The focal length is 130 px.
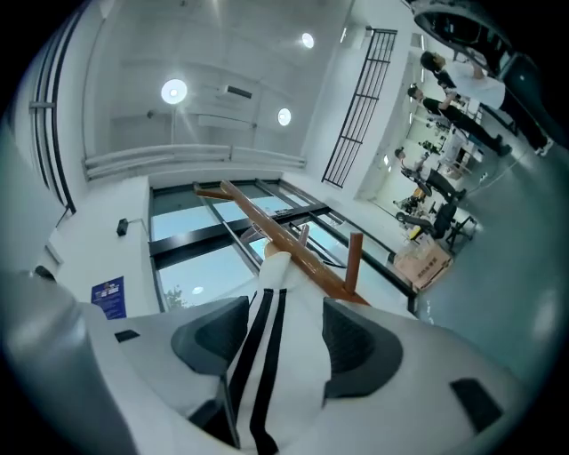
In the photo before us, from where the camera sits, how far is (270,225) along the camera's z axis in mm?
252

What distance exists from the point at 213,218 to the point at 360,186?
3.900 metres

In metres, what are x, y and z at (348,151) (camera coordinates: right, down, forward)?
(1.949, -2.408, 3.522)

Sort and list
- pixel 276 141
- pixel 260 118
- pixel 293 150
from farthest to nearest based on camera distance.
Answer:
pixel 293 150
pixel 276 141
pixel 260 118

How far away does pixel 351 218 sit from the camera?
2.957m

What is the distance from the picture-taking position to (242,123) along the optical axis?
9.603ft

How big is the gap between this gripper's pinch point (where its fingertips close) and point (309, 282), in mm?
76

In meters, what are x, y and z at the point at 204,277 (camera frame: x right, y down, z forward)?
(-0.772, 0.456, 1.155)

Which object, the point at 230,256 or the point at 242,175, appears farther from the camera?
the point at 242,175

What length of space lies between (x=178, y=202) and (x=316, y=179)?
4138mm

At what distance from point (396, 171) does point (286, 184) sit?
345.9cm

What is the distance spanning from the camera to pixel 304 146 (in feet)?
14.587

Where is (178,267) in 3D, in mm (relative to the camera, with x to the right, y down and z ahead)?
(-1073, 367, 1127)

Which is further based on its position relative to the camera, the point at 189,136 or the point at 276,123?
the point at 276,123

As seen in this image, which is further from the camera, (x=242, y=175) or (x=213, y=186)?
(x=242, y=175)

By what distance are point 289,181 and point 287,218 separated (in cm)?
219.0

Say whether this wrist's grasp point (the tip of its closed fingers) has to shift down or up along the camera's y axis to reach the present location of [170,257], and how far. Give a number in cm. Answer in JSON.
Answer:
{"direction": "down", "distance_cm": 22.0}

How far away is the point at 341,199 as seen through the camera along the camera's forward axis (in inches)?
123.06

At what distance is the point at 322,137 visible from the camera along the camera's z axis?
390.0cm

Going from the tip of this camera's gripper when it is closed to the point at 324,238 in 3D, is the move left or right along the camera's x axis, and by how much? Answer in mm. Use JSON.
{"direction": "right", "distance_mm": 673}

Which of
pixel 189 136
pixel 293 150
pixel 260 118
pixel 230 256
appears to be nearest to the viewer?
pixel 230 256

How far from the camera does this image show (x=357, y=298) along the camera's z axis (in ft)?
0.562

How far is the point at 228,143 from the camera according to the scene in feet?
10.048

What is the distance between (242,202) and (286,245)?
0.592 ft

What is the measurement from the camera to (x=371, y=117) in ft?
9.013

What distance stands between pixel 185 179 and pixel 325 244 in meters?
2.972

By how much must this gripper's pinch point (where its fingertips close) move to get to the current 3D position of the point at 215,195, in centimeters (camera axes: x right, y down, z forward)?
(-16.4, -14.1, 19.9)
